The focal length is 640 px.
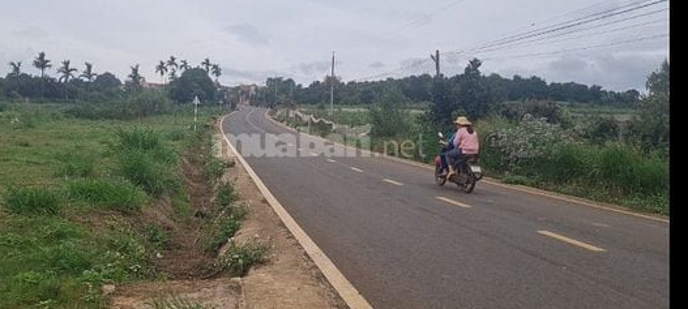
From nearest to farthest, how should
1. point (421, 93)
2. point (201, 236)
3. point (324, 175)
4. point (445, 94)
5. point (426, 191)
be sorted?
point (201, 236), point (426, 191), point (324, 175), point (445, 94), point (421, 93)

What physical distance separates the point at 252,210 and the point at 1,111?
4085 centimetres

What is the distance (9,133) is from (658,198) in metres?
23.4

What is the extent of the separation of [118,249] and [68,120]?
4150 centimetres

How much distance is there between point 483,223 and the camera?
31.9ft

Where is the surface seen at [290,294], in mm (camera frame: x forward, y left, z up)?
(5636, 471, -1228)

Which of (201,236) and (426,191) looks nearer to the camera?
(201,236)

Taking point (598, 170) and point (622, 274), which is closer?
point (622, 274)

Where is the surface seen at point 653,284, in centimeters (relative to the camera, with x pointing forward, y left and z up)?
(623, -294, -124)

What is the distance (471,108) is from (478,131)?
6.02 meters

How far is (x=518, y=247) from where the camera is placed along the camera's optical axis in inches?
313

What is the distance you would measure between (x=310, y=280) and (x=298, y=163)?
1487 cm

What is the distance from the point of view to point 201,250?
27.5 ft

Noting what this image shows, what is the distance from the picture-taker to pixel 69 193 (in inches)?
371

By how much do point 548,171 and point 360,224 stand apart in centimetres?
949

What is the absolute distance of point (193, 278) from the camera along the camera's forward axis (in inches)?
268

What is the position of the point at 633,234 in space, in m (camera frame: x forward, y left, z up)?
(9.34, -4.14, -1.14)

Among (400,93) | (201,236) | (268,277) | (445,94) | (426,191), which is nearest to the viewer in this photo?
(268,277)

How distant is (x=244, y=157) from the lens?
2291 centimetres

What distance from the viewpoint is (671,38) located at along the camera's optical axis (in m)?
2.17

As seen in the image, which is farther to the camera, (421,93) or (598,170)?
(421,93)

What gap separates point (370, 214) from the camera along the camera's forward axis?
34.3 ft

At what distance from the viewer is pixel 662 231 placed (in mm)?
9728
